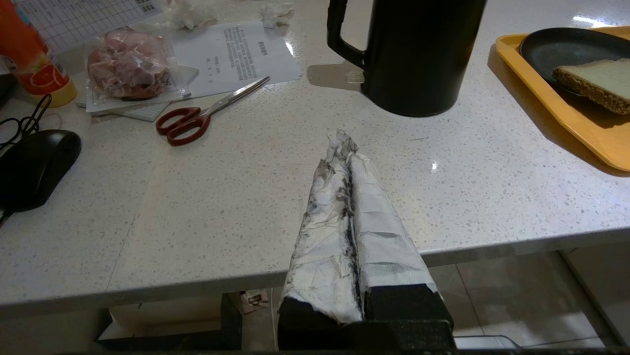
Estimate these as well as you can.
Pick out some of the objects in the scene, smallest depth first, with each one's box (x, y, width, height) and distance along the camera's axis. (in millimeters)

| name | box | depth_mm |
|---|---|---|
| black computer mouse | [0, 130, 81, 82] | 346 |
| black mug | [327, 0, 159, 117] | 377 |
| orange sauce bottle | [0, 0, 77, 107] | 382 |
| yellow tray | [496, 26, 134, 146] | 399 |
| bread slice | [553, 59, 77, 55] | 405 |
| packaged sliced ham | [86, 29, 102, 83] | 417 |
| red-handled scissors | [156, 76, 114, 70] | 417 |
| black plate | [520, 28, 110, 63] | 510 |
| white printed paper | [173, 21, 128, 76] | 522 |

